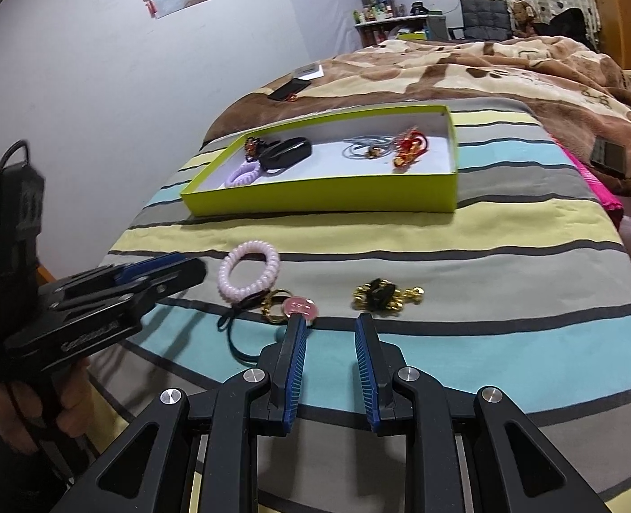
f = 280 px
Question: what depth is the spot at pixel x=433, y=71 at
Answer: about 649 millimeters

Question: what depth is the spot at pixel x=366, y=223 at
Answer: about 198 millimeters

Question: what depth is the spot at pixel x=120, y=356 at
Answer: about 184 millimeters

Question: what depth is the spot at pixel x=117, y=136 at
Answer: about 1096 millimeters

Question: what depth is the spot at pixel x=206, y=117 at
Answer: about 1422 millimeters

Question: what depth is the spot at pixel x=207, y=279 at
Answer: about 213 millimeters

